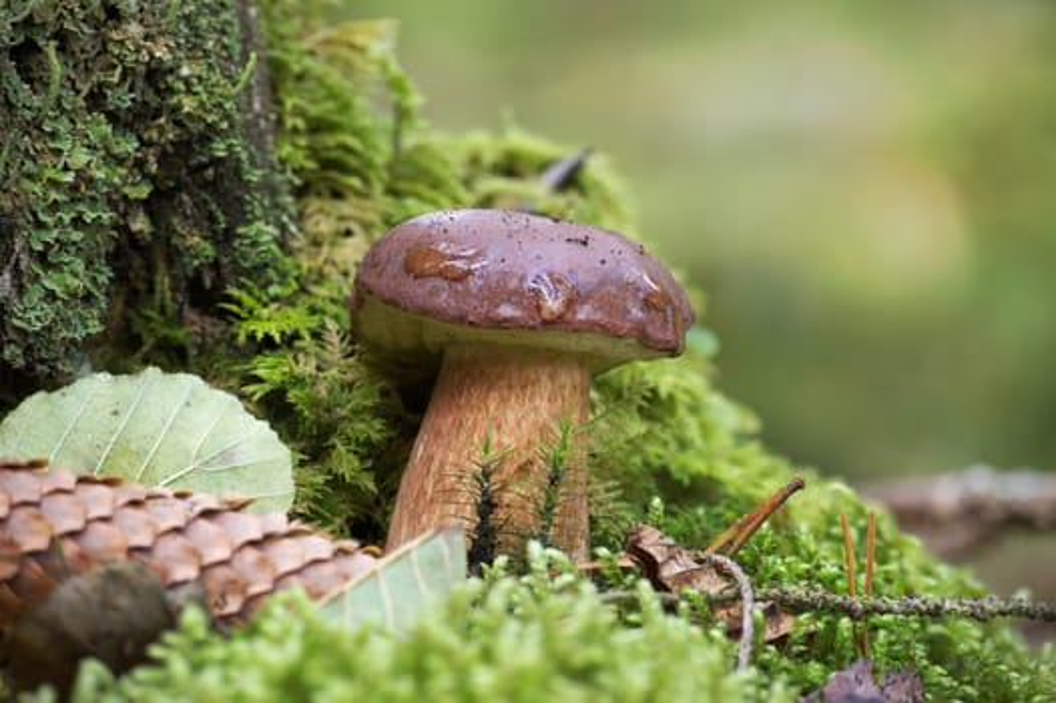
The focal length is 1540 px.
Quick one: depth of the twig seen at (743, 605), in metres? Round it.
0.31
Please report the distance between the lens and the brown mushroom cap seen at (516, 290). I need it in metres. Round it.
0.34
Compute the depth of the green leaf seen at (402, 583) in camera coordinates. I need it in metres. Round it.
0.29
